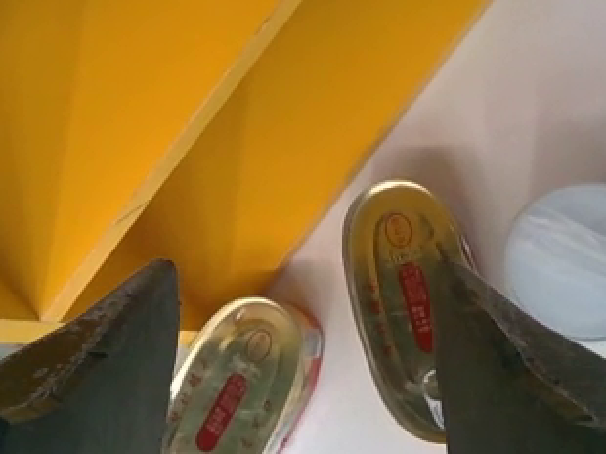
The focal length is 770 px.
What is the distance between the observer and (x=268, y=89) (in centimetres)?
51.1

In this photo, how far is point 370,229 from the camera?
441 mm

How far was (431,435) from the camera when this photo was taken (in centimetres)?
41.0

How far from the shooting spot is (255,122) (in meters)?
0.511

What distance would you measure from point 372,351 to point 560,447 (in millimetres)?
359

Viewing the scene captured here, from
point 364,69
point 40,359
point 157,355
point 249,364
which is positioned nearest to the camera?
point 40,359

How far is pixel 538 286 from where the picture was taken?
0.360 metres

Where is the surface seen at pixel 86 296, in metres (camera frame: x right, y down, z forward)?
(-0.111, 0.035, 0.395)

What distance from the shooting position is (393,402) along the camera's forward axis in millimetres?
421

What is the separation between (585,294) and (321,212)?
0.186 meters

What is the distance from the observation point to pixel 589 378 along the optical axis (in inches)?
3.49

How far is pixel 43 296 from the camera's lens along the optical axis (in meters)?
0.330

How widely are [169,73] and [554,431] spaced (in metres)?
0.276

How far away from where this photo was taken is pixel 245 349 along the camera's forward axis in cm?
45.6

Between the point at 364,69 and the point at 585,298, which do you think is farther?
the point at 364,69

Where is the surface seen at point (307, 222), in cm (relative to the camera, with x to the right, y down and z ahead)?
(0.3, -0.3, 48.9)

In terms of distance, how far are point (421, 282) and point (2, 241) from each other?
0.218 metres

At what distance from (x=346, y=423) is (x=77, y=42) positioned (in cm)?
27.0

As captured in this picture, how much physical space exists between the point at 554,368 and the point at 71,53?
30.5 cm

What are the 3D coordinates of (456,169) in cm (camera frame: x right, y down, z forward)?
(9.4, -3.6, 46.8)

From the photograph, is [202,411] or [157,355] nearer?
[157,355]

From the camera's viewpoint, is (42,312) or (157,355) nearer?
(157,355)

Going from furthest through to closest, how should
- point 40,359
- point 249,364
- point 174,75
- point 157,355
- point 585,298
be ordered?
1. point 249,364
2. point 585,298
3. point 174,75
4. point 157,355
5. point 40,359
